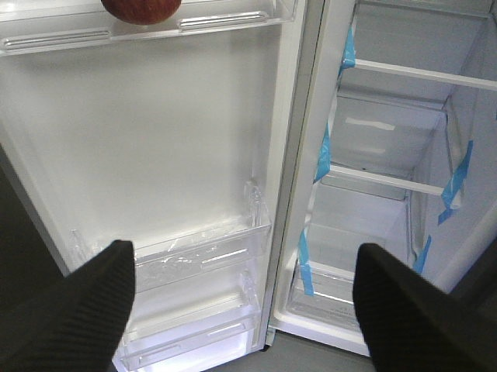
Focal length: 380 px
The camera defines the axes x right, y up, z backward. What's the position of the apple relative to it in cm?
[-8.5, 12.4, -29.7]

